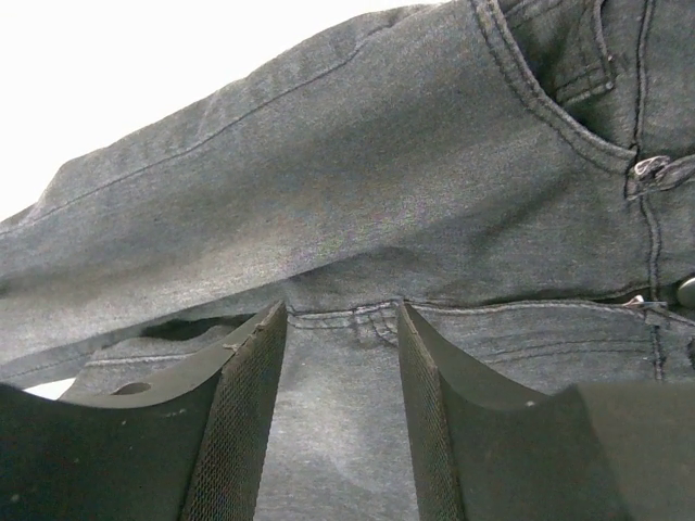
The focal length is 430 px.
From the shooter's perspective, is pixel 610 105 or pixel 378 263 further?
pixel 378 263

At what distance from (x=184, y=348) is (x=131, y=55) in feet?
0.660

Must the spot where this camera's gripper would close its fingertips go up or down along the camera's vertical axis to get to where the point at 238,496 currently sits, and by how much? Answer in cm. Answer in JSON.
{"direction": "down", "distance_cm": 3.1}

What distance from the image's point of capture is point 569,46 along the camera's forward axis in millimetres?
166

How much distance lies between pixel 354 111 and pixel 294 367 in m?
0.140

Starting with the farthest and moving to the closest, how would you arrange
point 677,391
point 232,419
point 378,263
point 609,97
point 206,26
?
1. point 206,26
2. point 378,263
3. point 609,97
4. point 232,419
5. point 677,391

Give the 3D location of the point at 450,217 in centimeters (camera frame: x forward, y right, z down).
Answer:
(19.1, 4.4, -2.1)

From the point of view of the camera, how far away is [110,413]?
46mm

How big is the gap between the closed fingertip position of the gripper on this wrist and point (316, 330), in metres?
0.072

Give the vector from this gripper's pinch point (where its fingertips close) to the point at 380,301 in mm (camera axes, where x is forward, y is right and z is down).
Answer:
(64, 20, 0)

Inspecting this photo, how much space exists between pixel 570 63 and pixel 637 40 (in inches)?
0.91

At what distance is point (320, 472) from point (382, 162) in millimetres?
204

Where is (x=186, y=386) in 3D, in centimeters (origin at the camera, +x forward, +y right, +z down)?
(7.8, -3.0, 2.2)

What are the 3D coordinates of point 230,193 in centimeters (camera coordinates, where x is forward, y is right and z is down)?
(20.7, -5.9, -3.4)

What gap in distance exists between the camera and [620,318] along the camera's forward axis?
18.7cm

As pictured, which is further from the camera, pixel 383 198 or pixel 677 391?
pixel 383 198

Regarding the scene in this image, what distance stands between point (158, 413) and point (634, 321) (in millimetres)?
200

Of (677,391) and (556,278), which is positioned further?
(556,278)

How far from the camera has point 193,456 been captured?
6.7cm

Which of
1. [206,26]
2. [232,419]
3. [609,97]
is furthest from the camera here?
[206,26]

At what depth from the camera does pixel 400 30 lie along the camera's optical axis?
0.564 ft

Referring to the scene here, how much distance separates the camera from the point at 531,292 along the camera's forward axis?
0.198m

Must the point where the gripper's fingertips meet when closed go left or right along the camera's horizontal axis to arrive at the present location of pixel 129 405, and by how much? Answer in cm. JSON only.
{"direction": "left", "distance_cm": 2.8}

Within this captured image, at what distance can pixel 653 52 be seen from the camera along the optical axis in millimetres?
156

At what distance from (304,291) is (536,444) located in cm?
18.5

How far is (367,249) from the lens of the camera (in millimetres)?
202

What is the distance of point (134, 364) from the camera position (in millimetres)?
230
